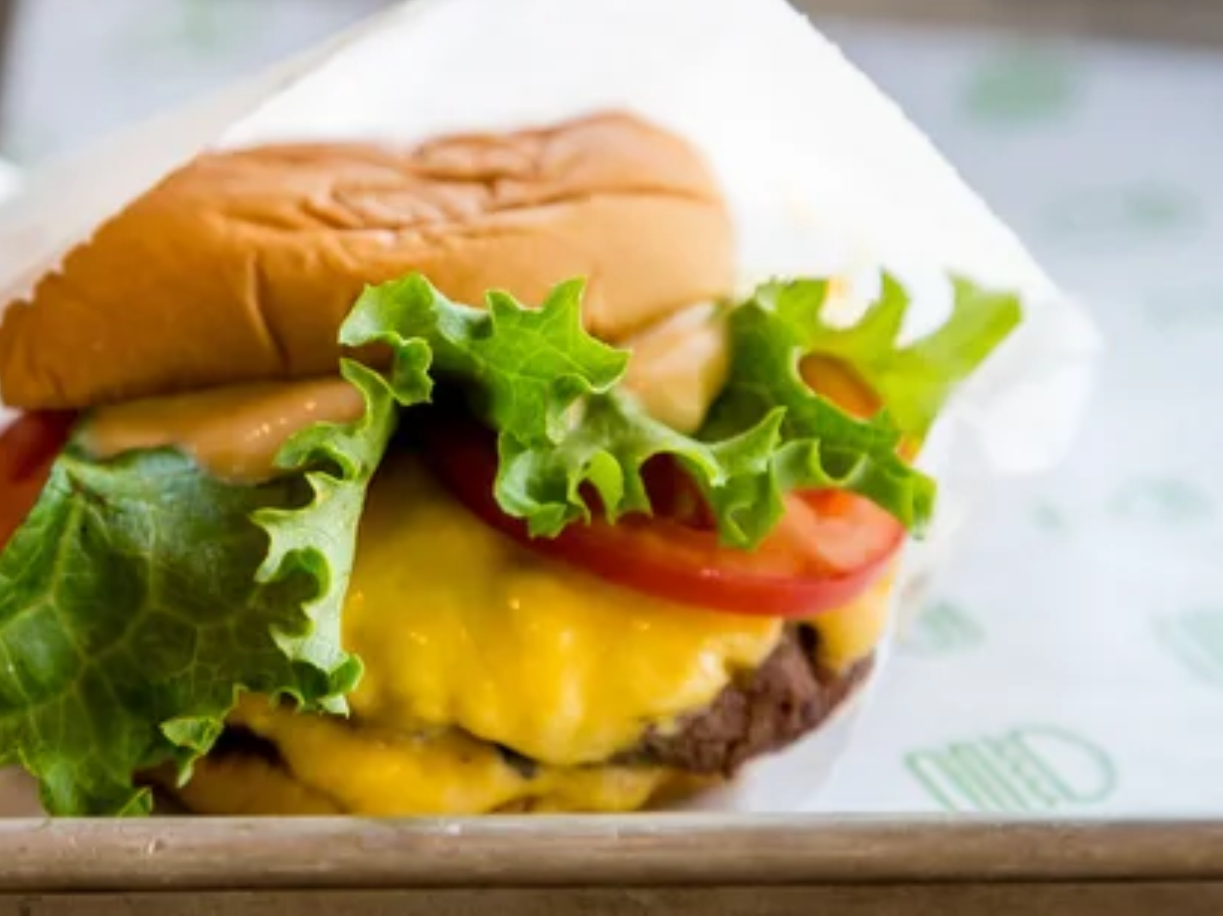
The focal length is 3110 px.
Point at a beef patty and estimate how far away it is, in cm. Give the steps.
Position in the image: (702, 732)
Opposite edges: (213, 756), (857, 684)
Apparent span = √((857 - 213)² + (756 - 684)²) = 648 px
True span ≈ 8.0 cm
Distance from the camera = focal length · true span / apparent span = 3110 · 8.0 / 648 = 38.4 cm
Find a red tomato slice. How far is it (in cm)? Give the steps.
Position in the image: (687, 550)
Opposite edges: (442, 478), (878, 574)
Apparent span = √((878 - 442)² + (574 - 478)²) = 446 px
True span ≈ 5.4 cm
Distance from the camera = focal length · true span / apparent span = 3110 · 5.4 / 446 = 37.7 cm
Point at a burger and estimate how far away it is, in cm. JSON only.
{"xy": [419, 490], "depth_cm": 38.5}
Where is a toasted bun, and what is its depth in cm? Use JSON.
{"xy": [350, 234], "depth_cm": 39.4}
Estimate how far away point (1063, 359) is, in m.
0.428
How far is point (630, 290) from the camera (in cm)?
39.2
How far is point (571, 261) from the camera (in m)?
0.391
